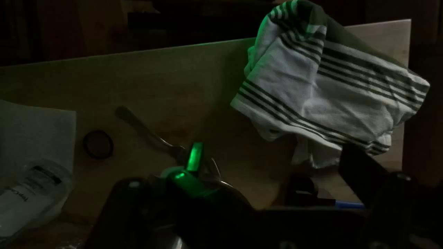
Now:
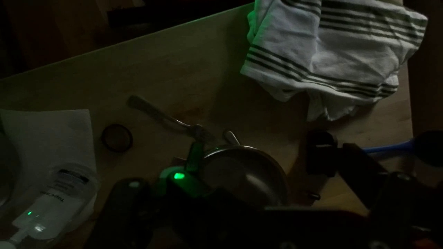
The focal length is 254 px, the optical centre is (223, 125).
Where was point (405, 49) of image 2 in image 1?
[402, 112]
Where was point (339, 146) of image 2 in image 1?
[319, 195]
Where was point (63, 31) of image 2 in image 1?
[84, 24]
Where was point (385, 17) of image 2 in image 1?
[385, 76]
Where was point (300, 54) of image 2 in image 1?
[292, 98]
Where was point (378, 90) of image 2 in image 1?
[368, 147]
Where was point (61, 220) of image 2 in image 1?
[20, 219]
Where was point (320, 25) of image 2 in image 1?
[319, 72]
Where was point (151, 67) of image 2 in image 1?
[144, 82]
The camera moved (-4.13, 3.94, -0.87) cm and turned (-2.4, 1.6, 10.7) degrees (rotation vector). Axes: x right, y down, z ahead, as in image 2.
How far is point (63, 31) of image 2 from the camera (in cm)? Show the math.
Match in image 1: (84, 24)
Lens distortion: small
With the camera's turn undone = (84, 24) rotated by (2.4, -1.6, -10.7) degrees = (54, 39)
Parallax in x = 54 - 63 = -9 px, too small to triangulate
Depth ≈ 126.8 cm
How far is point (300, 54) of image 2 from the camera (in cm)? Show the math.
Match in image 1: (292, 98)
Lens distortion: small
With the camera's turn undone = (292, 98) rotated by (2.4, -1.6, -10.7) degrees = (278, 76)
Parallax in x = 278 - 300 = -22 px
Pixels from centre = 278 - 223 = 55 px
Depth = (focal length × move right - pixels from centre × move ahead) / parallax = (254 × (-4.13) - 55 × (-0.87)) / (-22) = (-1049.02 - (-47.85)) / (-22) = -1001.17 / (-22) = 45.5 cm
